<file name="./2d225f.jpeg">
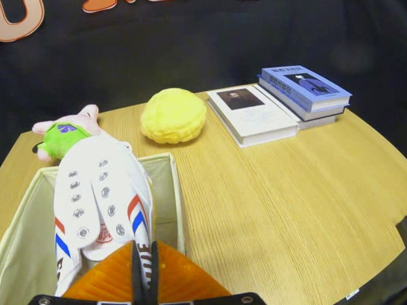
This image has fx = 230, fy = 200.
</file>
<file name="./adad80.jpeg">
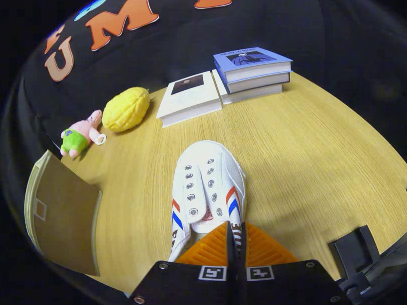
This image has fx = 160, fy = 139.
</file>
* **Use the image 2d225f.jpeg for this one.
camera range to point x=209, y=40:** 28.1 inches
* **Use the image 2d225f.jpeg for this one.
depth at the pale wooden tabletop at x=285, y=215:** 14.0 inches
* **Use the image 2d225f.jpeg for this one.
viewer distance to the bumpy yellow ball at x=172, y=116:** 18.6 inches
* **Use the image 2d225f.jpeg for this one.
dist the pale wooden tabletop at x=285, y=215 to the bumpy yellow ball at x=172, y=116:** 12.5 inches
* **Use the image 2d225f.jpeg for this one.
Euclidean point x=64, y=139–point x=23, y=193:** 8.0 inches
